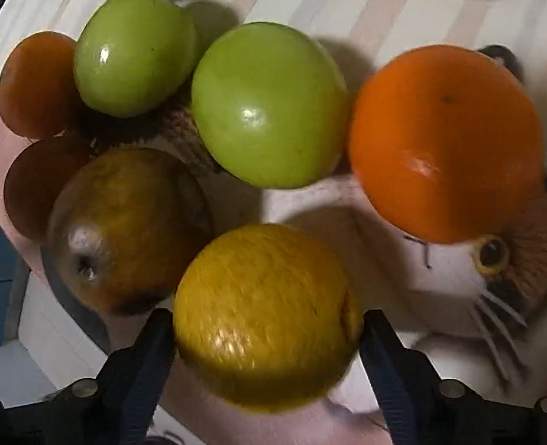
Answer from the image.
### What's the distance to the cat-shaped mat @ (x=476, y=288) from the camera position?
12.3 centimetres.

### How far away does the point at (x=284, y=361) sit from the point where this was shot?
8.7 centimetres.

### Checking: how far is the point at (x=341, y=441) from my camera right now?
13.9 centimetres.

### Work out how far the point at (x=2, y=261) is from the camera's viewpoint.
118.1 centimetres.

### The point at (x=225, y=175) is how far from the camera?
15.9 centimetres.

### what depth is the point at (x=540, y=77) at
11.2 centimetres.

